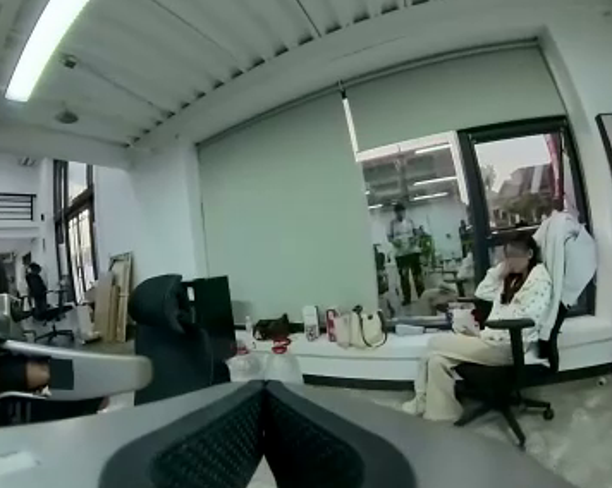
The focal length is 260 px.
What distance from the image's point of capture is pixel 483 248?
192.1cm

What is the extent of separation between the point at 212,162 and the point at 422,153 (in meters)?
2.17

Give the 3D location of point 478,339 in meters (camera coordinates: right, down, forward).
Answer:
(1.009, 0.533, 1.328)

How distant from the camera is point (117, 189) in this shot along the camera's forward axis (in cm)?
322.2

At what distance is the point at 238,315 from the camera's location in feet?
8.74

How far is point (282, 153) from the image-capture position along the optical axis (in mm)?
2470

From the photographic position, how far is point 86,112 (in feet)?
6.64

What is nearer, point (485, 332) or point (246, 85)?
point (485, 332)

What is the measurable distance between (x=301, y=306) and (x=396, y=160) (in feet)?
5.12

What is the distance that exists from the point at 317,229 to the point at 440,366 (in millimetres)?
1485

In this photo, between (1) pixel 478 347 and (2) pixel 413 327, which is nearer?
(1) pixel 478 347

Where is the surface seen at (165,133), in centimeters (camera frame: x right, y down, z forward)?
(-160.2, -132.4, 264.9)

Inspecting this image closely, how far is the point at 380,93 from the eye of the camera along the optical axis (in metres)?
2.12

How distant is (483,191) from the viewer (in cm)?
192.2

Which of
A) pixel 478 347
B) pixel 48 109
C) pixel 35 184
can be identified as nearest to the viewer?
pixel 478 347

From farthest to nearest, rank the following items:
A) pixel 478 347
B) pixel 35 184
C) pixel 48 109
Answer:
1. pixel 35 184
2. pixel 48 109
3. pixel 478 347

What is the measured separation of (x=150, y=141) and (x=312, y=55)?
2.13 meters

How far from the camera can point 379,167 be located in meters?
2.20

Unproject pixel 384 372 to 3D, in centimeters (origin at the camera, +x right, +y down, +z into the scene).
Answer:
(64.5, 101.4, 192.8)

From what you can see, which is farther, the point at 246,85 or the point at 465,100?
the point at 246,85

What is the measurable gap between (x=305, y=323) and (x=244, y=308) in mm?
729

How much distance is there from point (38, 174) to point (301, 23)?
7.86 metres

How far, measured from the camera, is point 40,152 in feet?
6.41
